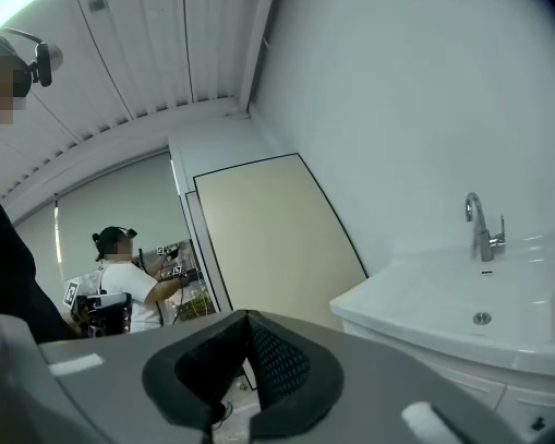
is pixel (x=323, y=136) nearer to camera compared to pixel (x=201, y=136)
(1) Yes (2) No
1
Tell me the distance between pixel (x=323, y=136) and pixel (x=160, y=320).
(1) 162.2 cm (2) 281.2 cm
1
Quick one: depth of pixel (x=310, y=109)?
(1) 68.7 cm (2) 113.1 cm
2
I'd like to know which is nearer the camera: pixel (x=241, y=244) or pixel (x=284, y=88).
(1) pixel (x=284, y=88) (2) pixel (x=241, y=244)
2
What is the direct line distance between pixel (x=310, y=109) and pixel (x=284, y=88)?
(1) 20.4 cm (2) 83.6 cm (3) 41.3 cm
3
